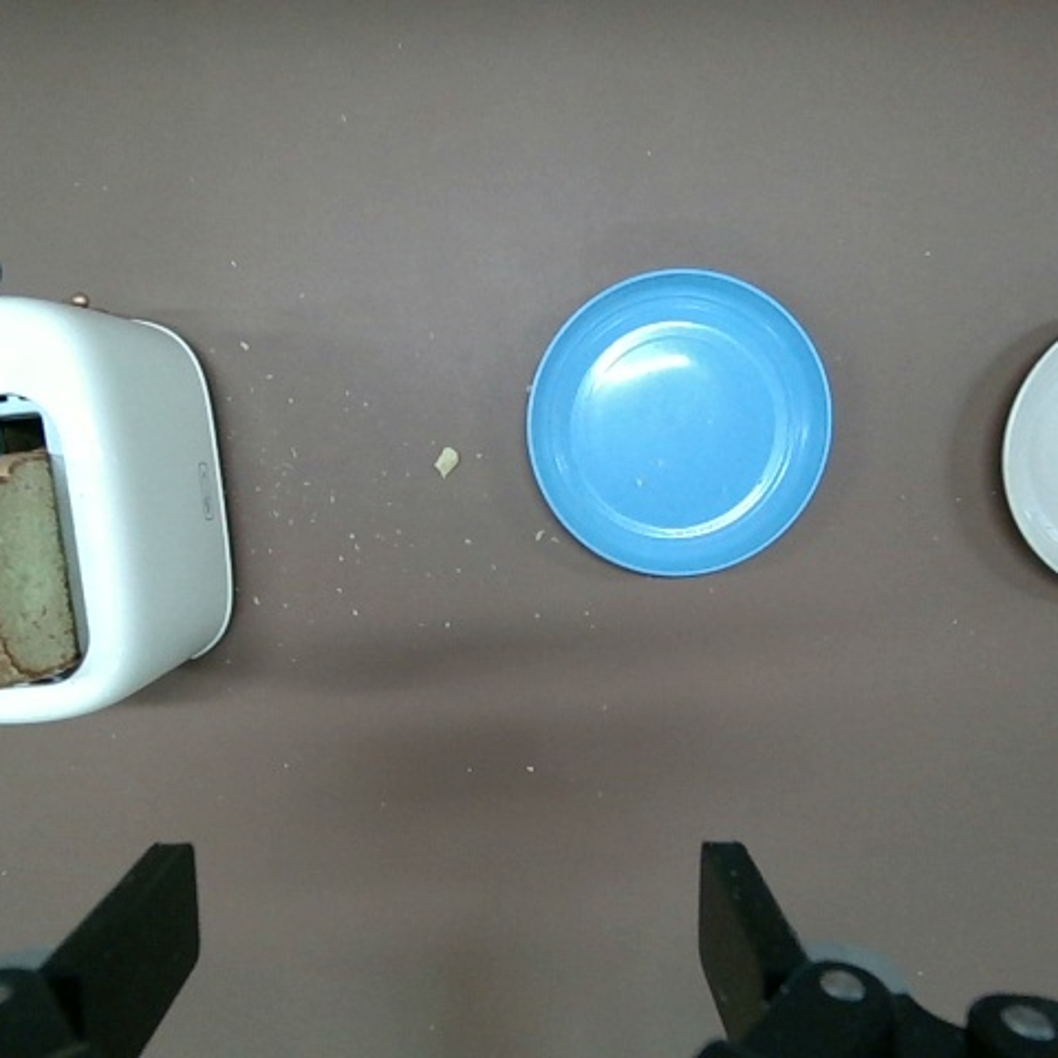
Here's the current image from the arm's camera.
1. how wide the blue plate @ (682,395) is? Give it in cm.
19.6 centimeters
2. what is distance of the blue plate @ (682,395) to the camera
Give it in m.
0.571 meters
